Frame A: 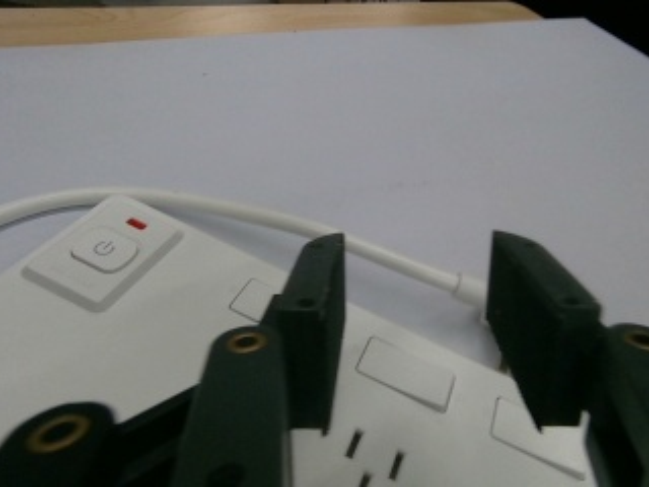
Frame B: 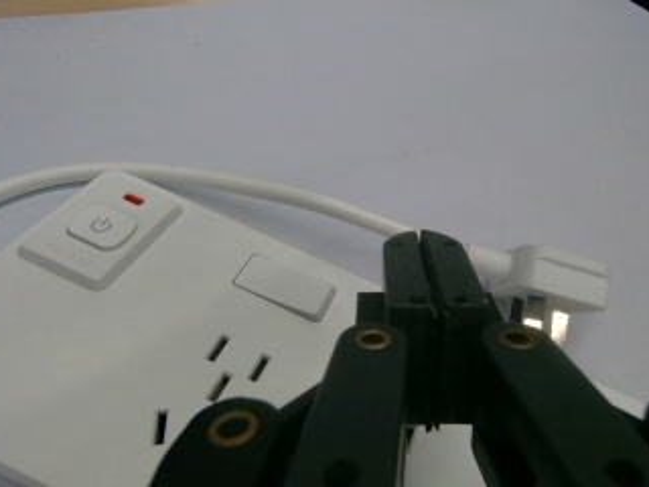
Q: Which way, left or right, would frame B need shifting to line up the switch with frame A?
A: right
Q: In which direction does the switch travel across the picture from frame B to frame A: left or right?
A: right
